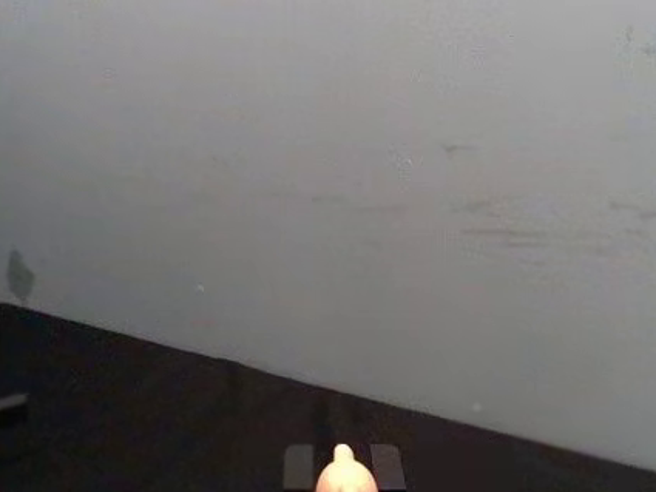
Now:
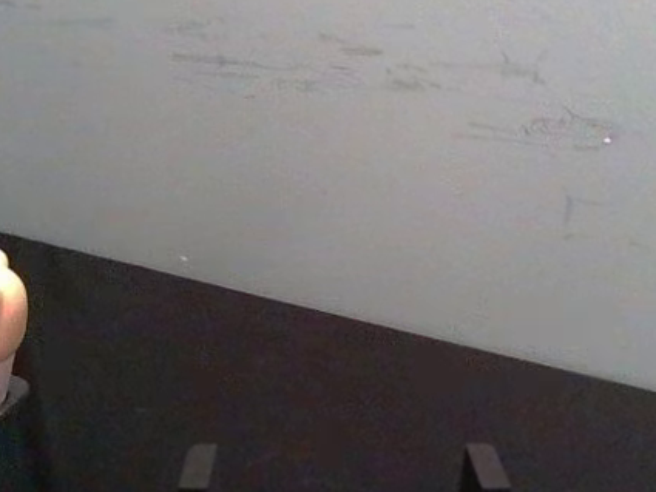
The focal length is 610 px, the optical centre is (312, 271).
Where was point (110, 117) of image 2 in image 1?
[404, 286]
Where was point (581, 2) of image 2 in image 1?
out of view
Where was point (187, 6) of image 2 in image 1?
[475, 190]
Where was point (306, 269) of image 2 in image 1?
[608, 421]
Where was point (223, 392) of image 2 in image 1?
out of view
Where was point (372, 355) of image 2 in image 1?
out of view
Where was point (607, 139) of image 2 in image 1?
out of view
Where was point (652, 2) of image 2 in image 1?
out of view
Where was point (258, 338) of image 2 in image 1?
out of view
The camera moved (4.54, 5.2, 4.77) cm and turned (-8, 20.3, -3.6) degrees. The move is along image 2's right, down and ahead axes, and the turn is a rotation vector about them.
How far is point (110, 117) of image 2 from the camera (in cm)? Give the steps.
Match in image 1: (404, 286)
Lens distortion: small
Corrected for the turn = (404, 286) rotated by (8, -20.3, 3.6) degrees = (187, 198)
Disparity in y = 198 − 117 = 81 px
Pixels from centre = 198 − 271 = -73 px
Depth = (focal length × move down − pixels from centre × move ahead) ÷ disparity = (610 × 5.2 − (-73) × 4.77) ÷ 81 = (3172 − (-348.21)) ÷ 81 = 3520.21 ÷ 81 = 43.5 cm
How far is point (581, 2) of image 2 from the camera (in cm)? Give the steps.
Match in image 1: out of view, so can't triangulate
Depth by eye ≈ 32.3 cm
